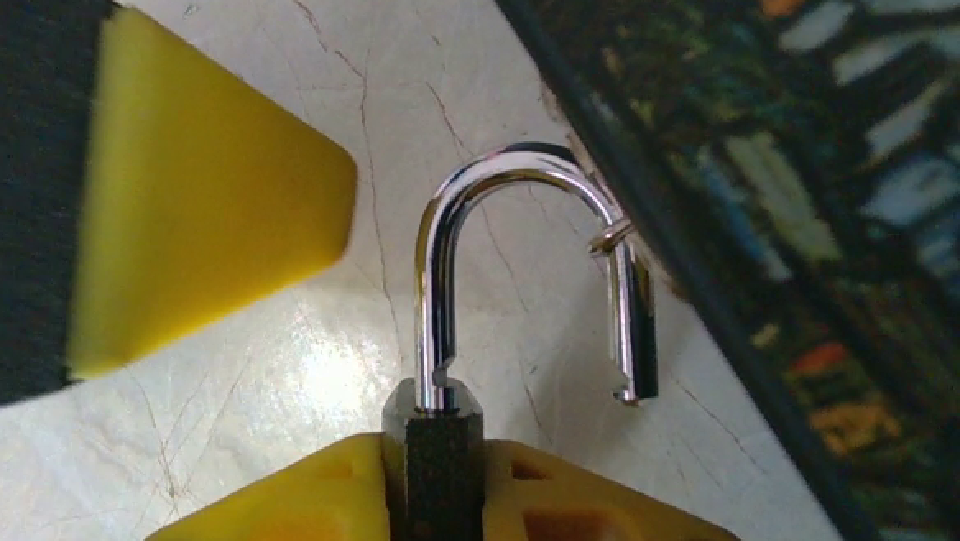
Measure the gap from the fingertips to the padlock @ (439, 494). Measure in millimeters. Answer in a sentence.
The padlock @ (439, 494) is located 21 millimeters from the end effector's fingertips.
